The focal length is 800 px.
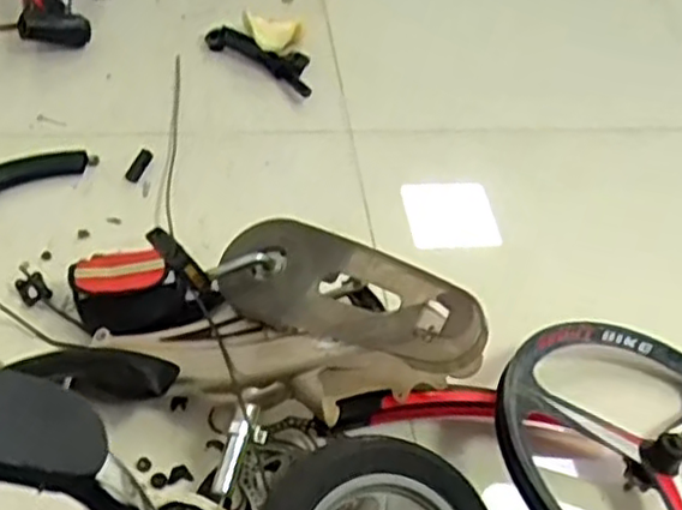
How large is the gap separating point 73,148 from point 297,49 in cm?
46.2

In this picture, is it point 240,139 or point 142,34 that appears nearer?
point 240,139

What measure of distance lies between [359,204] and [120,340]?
50.3cm

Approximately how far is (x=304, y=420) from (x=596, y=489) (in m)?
0.371

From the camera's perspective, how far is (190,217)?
1.252 meters

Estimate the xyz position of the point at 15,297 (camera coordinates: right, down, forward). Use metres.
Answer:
(-0.451, 0.058, 1.091)

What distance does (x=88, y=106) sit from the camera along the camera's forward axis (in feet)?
4.548

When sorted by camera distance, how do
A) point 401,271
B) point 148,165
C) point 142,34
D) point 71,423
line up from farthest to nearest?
1. point 142,34
2. point 148,165
3. point 401,271
4. point 71,423

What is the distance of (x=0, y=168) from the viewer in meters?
1.282

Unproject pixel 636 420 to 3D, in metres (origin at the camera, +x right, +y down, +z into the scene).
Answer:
(0.407, 0.228, 1.103)

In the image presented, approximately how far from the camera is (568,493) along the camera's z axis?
991mm

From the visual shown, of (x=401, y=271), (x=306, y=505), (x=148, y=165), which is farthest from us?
(x=148, y=165)

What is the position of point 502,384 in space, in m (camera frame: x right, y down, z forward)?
(0.195, 0.156, 0.964)

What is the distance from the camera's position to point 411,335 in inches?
34.11

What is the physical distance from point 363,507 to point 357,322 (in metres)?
0.214

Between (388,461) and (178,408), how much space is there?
1.020ft

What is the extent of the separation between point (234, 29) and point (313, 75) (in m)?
0.177

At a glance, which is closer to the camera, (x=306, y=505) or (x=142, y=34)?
(x=306, y=505)

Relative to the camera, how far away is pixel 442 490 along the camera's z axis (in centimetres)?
86.1

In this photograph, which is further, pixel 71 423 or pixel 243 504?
pixel 243 504

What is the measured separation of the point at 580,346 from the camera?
3.568ft

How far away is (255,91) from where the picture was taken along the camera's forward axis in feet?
4.720

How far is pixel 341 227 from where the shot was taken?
1.344 metres
